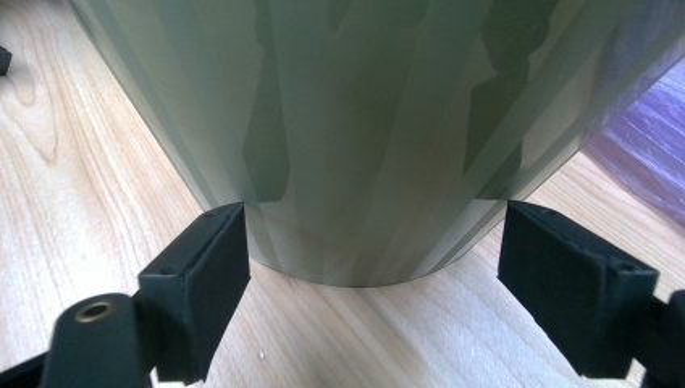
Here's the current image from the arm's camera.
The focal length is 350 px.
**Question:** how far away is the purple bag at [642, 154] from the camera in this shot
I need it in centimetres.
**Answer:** 19.8 cm.

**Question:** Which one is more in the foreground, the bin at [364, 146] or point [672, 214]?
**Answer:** The bin at [364, 146].

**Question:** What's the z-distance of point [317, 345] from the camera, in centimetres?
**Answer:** 12.8 cm.

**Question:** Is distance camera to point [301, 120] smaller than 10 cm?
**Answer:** Yes.

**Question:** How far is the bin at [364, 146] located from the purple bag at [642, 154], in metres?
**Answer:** 0.207 m.

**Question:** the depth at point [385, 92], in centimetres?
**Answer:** 6.3 cm.

